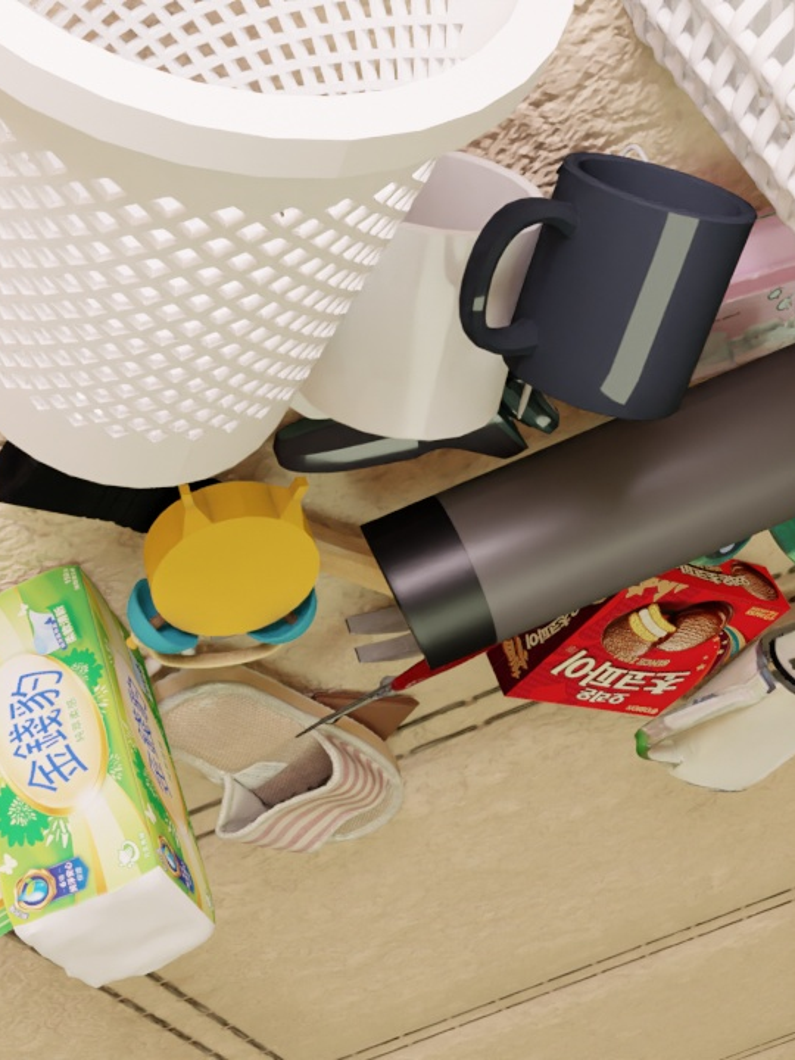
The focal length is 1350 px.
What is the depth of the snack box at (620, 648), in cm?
90.7
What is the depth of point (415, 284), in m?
0.52
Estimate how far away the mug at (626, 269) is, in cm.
49.4
